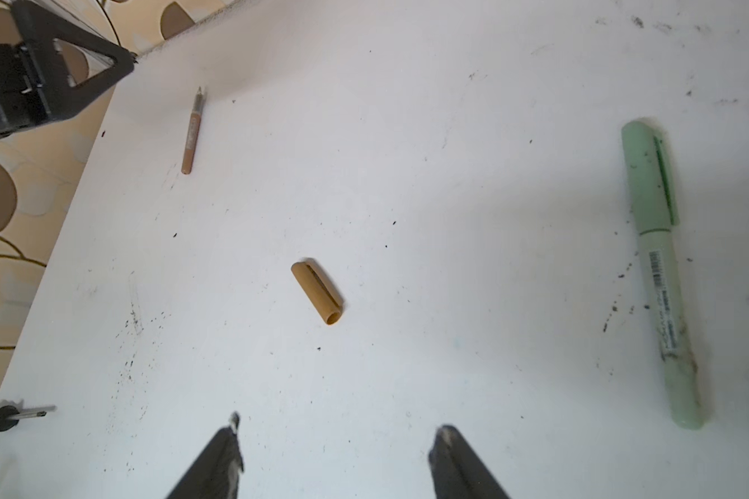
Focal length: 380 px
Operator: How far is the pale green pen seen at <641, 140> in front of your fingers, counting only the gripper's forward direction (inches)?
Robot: ~5.1 inches
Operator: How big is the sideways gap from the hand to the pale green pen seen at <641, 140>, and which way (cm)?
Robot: 16.0 centimetres right
